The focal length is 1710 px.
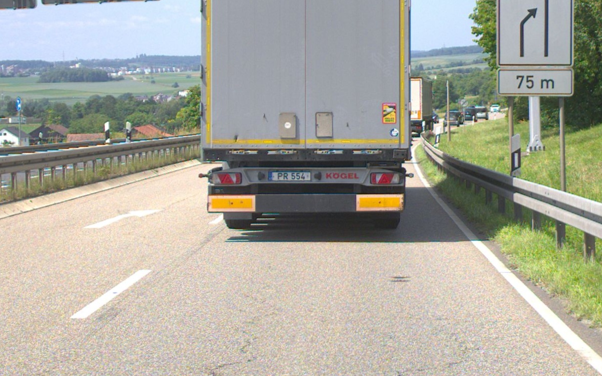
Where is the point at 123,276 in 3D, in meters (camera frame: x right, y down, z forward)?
(-1.71, 0.85, 16.59)

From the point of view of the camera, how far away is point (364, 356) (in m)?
11.0

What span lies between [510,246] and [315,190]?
11.2 feet

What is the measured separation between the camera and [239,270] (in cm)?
1732

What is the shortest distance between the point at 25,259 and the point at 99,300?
179 inches

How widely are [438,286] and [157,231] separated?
8.16m

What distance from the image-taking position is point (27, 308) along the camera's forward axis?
13875mm

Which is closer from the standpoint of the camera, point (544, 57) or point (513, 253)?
point (513, 253)

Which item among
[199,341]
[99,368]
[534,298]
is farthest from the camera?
[534,298]

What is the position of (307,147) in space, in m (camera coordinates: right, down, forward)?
(0.08, -0.48, 20.12)

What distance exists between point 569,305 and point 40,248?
8.08 m

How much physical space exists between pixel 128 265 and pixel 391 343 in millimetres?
6606

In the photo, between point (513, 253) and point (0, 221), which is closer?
point (513, 253)

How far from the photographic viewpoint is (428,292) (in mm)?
15119

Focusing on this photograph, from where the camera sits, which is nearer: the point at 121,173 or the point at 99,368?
the point at 99,368

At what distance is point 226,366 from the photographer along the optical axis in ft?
34.9

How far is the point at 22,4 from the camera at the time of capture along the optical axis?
56902 mm

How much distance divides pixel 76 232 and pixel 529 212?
20.9 ft

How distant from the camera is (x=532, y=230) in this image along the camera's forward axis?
68.7 feet

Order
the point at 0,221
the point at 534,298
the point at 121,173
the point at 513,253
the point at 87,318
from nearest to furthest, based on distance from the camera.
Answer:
the point at 87,318
the point at 534,298
the point at 513,253
the point at 0,221
the point at 121,173

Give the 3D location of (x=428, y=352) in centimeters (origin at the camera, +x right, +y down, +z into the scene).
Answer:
(84, 107, 1126)

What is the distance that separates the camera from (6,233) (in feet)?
76.2

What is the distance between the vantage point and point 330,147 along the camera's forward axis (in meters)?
20.2
